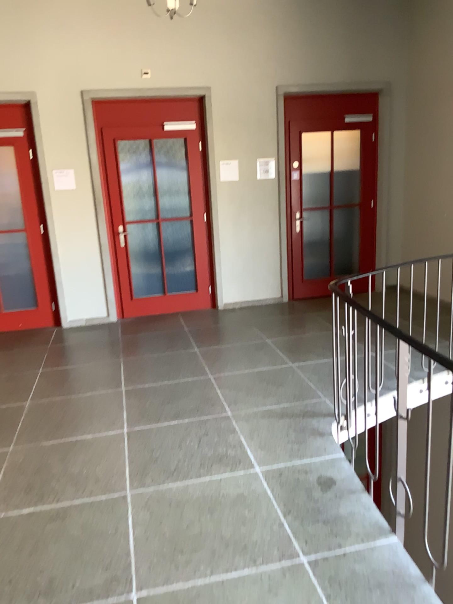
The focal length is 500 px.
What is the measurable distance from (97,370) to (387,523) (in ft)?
8.86

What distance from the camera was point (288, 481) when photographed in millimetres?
2578

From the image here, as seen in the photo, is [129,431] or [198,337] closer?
[129,431]

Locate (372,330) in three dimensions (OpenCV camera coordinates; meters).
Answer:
(0.68, 0.16, 2.30)

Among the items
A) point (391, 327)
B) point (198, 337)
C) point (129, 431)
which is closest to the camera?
point (391, 327)

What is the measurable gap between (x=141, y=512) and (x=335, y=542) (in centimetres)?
90

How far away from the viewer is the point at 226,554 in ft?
6.91

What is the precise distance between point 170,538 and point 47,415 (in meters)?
1.59

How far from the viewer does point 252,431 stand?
309 cm

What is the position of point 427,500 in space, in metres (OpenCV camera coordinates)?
(0.77, 0.78, 1.91)

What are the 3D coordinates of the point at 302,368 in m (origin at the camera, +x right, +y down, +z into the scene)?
(0.61, 0.58, 4.03)

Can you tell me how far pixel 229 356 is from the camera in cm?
435

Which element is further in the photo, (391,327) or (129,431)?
(129,431)

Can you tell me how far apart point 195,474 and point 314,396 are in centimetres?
117

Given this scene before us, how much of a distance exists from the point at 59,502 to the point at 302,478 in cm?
123

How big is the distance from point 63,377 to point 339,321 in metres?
2.39

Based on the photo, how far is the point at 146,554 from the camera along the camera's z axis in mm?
2121

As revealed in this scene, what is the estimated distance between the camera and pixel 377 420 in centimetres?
234

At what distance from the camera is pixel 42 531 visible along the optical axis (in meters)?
2.31

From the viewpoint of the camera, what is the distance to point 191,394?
366cm

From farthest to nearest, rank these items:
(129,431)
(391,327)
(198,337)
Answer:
(198,337) → (129,431) → (391,327)

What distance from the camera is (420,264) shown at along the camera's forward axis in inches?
135
